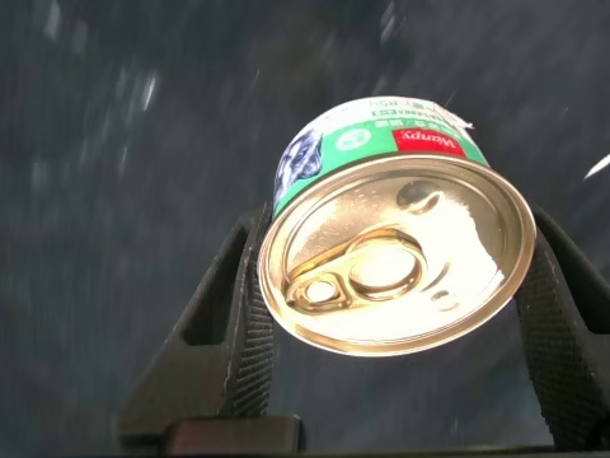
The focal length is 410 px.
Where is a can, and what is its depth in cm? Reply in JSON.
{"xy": [395, 252], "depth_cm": 9.9}
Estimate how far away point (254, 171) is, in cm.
17.9
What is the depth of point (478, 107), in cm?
19.8
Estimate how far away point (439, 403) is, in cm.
26.2
